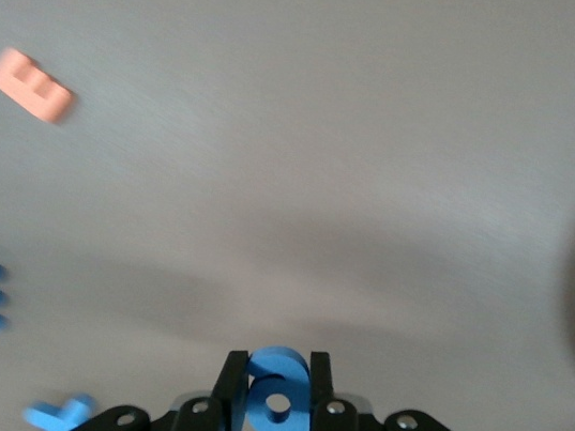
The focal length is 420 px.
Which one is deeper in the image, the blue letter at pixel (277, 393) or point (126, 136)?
Point (126, 136).
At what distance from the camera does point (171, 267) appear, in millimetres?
Roughly 228 mm.
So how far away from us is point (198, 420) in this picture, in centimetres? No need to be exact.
Roughly 11 cm.
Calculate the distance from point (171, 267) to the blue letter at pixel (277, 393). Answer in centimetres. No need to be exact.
Roughly 11 cm.
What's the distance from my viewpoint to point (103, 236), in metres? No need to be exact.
Roughly 0.22 m.
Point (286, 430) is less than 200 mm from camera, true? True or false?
True.
